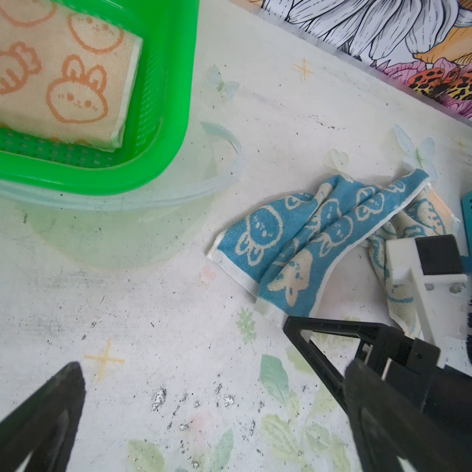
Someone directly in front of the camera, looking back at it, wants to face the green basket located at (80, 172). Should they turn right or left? right
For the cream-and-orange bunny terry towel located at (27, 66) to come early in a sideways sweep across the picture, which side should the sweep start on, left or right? left
